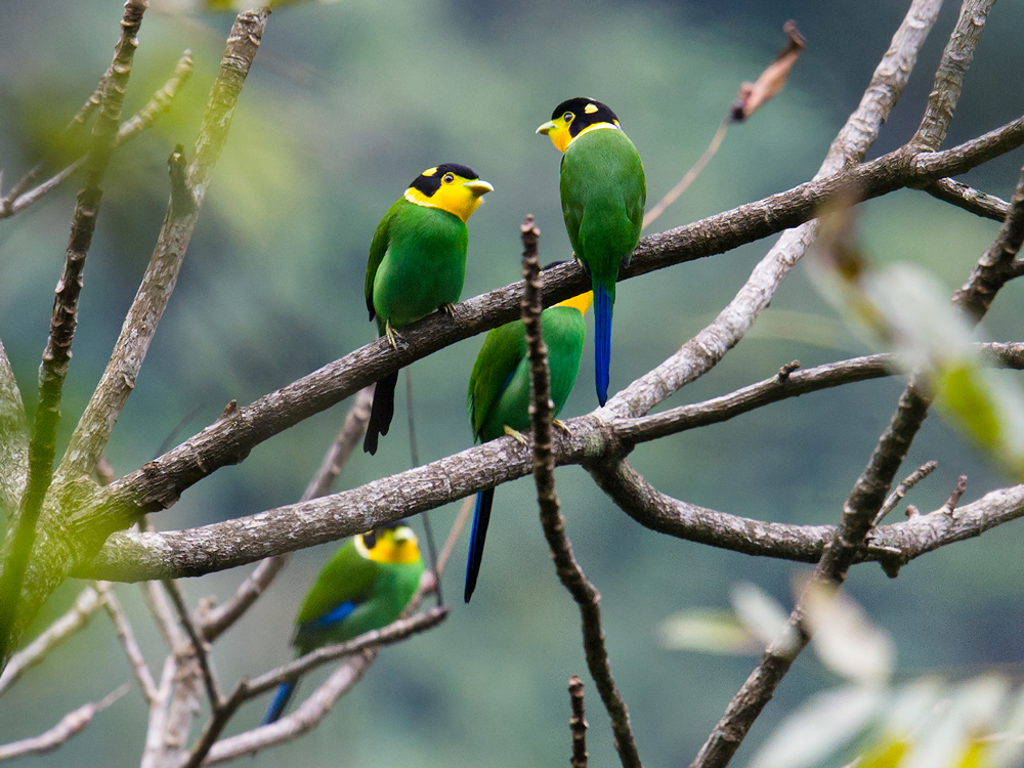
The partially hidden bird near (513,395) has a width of 73mm.
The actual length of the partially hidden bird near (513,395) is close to 245mm.
